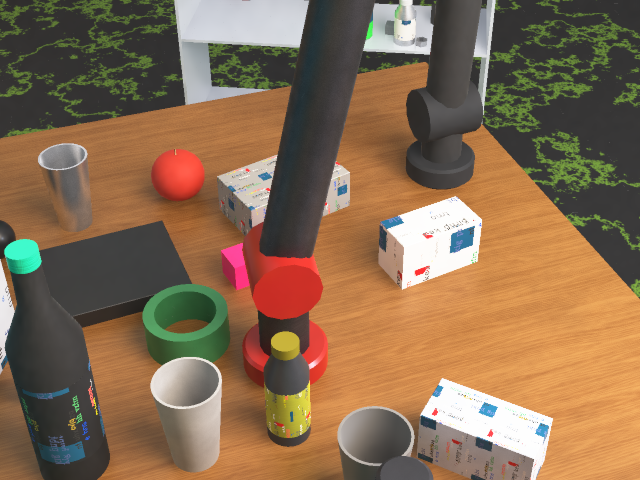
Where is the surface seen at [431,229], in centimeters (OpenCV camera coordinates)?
(14.6, -1.4, 128.7)

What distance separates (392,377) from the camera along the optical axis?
1.181 m

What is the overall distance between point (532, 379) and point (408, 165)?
0.441 meters

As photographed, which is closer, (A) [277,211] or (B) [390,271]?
(A) [277,211]

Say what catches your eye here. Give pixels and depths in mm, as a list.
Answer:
- bottle (287, 391): 1044 mm

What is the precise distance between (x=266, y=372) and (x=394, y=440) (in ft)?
0.502

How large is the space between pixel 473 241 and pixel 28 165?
710 mm

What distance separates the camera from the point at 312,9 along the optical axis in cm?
91.4

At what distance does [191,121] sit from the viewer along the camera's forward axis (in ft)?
5.389

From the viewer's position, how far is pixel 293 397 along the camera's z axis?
1.051 m

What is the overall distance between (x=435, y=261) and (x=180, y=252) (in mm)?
354

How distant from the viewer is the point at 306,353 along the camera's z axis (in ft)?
3.823

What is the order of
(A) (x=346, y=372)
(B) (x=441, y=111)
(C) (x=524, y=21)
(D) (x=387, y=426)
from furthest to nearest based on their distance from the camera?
(C) (x=524, y=21), (B) (x=441, y=111), (A) (x=346, y=372), (D) (x=387, y=426)

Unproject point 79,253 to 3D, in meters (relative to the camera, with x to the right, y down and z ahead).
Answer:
(-0.326, 0.018, 1.334)

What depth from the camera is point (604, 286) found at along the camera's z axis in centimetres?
130.7

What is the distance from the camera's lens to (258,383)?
45.92 inches

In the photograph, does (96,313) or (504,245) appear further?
(504,245)

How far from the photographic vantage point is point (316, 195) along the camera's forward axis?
1020 millimetres
